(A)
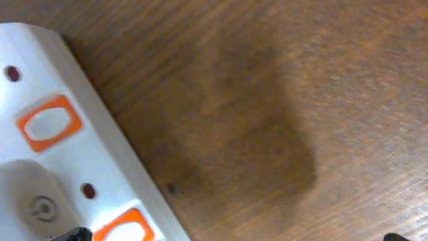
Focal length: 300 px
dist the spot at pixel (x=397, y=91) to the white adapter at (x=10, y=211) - 14 centimetres
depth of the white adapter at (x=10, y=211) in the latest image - 10 centimetres
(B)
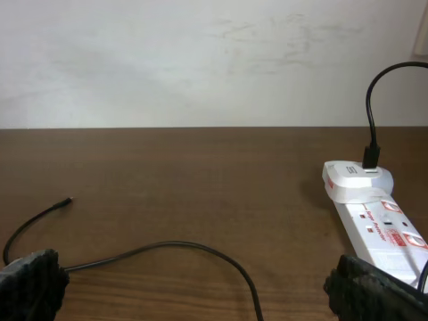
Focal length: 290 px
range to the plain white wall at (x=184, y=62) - 57 centimetres
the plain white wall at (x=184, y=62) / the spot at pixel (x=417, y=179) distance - 44 centimetres
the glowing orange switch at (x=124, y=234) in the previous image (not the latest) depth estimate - 12 centimetres
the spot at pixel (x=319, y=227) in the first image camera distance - 13 centimetres
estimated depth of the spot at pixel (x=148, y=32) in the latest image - 55 centimetres
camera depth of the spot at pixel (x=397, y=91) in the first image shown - 11 centimetres
